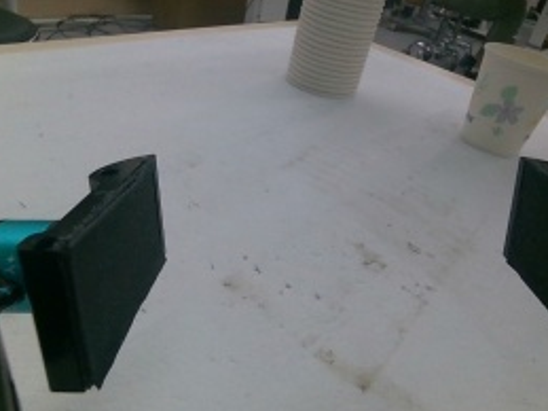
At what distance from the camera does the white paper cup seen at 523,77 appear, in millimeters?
About 353 mm.

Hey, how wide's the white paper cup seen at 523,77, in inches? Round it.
About 2 in.

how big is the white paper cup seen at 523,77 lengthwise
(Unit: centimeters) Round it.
About 10 cm.

